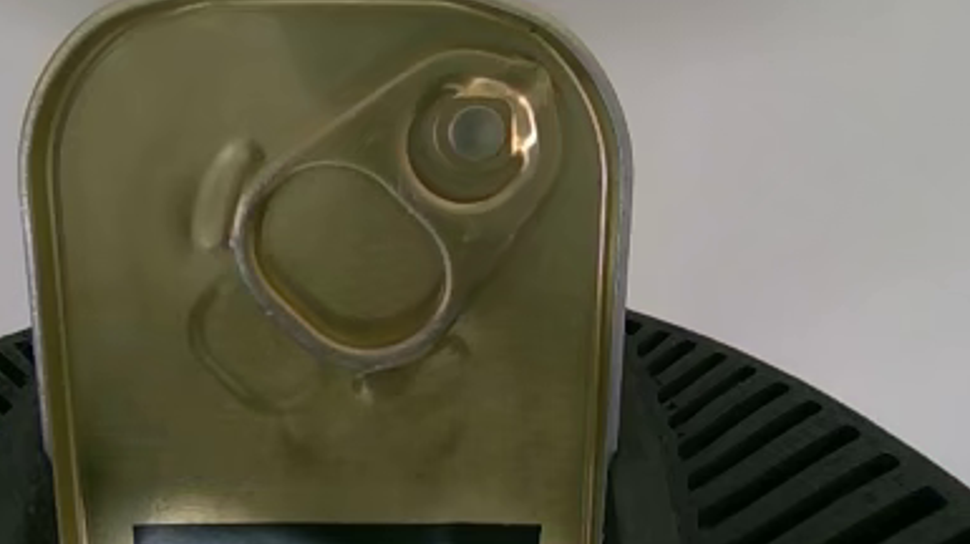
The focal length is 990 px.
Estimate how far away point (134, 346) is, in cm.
9.1
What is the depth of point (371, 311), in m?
0.091
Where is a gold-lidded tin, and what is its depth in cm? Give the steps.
Location: (328, 200)
Edges: (46, 426), (613, 426)
Size in pixels = 613 - 46 = 567 px
Actual size ≈ 5.3 cm
Depth = focal length · actual size / size in pixels = 990 · 5.3 / 567 = 9.3 cm
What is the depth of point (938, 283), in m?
0.215
